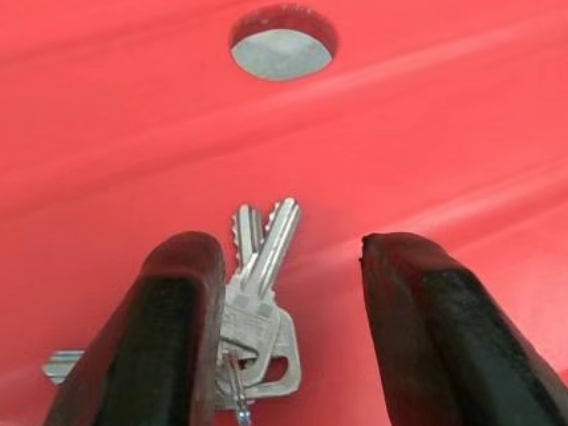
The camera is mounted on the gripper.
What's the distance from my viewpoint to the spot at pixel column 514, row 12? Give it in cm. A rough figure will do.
17 cm.
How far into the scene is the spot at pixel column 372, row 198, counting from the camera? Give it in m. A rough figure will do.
0.14 m.
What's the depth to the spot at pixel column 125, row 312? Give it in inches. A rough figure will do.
3 in.
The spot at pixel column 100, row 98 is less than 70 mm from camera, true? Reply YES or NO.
NO.
